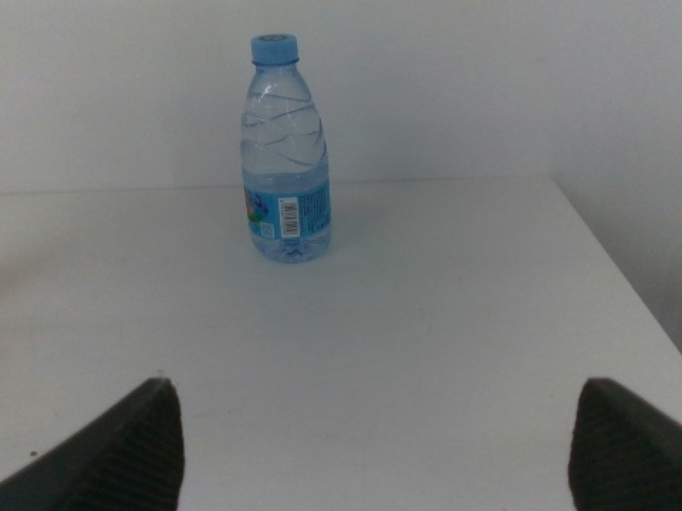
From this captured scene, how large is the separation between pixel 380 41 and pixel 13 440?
1.395 ft

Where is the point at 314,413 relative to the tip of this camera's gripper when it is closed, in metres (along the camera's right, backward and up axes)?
(-0.021, -0.238, -0.056)

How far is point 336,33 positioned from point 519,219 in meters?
0.230

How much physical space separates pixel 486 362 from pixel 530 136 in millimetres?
308

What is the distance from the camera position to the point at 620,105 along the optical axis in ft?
2.004

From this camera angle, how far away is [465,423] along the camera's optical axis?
34.7 centimetres

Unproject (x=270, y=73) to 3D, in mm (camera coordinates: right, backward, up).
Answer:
(-49, -447, 127)

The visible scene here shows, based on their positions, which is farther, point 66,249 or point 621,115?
point 621,115

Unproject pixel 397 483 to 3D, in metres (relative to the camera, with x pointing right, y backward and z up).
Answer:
(0.027, -0.313, -0.111)

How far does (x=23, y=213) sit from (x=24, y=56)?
142mm

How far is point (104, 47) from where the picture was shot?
1.865 ft

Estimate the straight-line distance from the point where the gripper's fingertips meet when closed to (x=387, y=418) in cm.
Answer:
24.1

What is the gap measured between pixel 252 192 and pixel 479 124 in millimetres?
252

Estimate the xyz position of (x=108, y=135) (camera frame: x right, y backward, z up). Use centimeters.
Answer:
(-22.1, -61.0, 11.4)

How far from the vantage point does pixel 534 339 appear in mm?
412

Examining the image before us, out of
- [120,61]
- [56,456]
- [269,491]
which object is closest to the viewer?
[56,456]

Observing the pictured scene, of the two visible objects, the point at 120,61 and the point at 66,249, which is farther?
the point at 120,61

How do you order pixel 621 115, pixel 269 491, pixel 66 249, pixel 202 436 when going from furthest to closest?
pixel 621 115 > pixel 66 249 > pixel 202 436 > pixel 269 491

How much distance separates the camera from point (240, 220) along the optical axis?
0.576 metres

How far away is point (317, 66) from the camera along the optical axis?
1.913ft

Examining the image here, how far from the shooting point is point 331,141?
0.620 metres

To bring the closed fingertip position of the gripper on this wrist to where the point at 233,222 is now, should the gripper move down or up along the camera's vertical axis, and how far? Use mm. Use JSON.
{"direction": "up", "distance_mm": 63}

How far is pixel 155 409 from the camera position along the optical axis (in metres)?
0.103

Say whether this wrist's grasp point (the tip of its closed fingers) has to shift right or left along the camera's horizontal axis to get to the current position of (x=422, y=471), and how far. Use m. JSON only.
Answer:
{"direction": "right", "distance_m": 0.034}

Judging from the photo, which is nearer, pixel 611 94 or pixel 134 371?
pixel 134 371

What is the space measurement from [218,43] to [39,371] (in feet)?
1.055

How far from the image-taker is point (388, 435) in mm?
341
